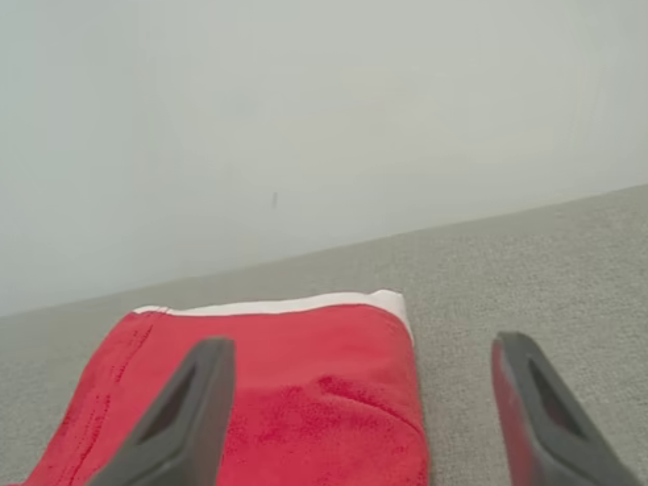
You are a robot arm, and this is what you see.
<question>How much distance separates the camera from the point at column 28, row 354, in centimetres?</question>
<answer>45.0 centimetres.</answer>
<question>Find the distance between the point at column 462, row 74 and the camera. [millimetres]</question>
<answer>590 millimetres.</answer>
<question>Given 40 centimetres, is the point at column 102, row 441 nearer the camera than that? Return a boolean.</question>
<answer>True</answer>
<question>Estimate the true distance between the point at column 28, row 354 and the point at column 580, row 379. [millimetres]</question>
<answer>362 millimetres.</answer>
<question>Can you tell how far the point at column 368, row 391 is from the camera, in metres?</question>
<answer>0.251 metres.</answer>
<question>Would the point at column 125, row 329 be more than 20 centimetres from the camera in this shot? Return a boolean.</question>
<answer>True</answer>
